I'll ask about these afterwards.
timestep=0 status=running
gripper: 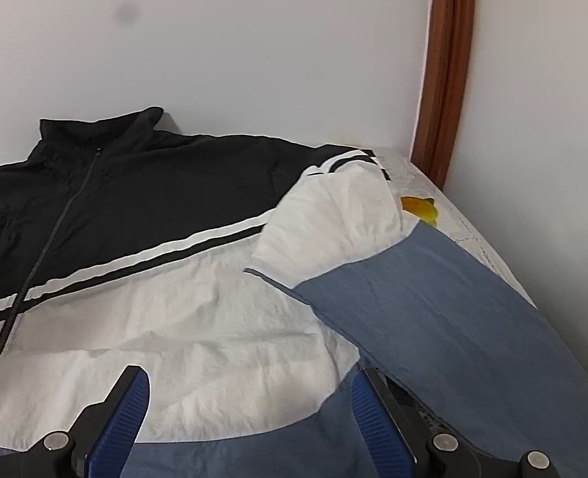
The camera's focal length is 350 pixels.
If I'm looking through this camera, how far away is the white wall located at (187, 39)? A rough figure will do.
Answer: 46 centimetres
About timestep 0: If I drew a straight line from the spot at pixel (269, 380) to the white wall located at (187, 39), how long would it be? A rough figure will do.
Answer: 50 centimetres
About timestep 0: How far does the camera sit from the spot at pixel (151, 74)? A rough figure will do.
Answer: 48 centimetres
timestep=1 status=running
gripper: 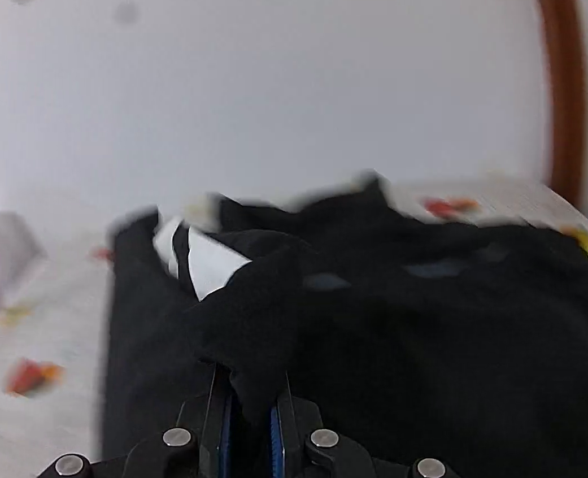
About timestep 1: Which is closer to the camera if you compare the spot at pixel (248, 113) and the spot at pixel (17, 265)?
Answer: the spot at pixel (248, 113)
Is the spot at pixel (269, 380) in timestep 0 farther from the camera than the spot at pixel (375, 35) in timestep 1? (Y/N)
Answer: N
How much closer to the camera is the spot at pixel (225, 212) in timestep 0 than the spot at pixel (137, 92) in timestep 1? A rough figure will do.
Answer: 8 centimetres
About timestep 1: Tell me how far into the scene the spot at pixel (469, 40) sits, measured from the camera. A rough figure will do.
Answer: 41 centimetres
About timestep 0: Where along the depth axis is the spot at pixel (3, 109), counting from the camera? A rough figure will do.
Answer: 41 centimetres
